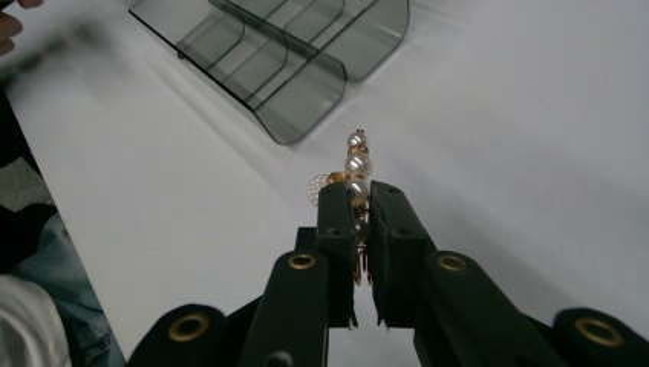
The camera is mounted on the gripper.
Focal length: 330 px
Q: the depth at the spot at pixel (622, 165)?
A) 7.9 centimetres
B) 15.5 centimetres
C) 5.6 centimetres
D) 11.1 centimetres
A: B
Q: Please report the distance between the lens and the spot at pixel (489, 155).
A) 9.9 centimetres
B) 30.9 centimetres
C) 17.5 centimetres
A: C
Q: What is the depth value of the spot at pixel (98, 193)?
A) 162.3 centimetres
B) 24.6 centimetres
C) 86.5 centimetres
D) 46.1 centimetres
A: B
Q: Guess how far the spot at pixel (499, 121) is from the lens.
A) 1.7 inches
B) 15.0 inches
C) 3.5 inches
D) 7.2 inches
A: D
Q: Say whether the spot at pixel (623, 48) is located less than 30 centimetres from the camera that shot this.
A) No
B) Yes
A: B
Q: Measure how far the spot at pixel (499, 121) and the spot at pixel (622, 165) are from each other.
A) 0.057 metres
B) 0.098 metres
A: A
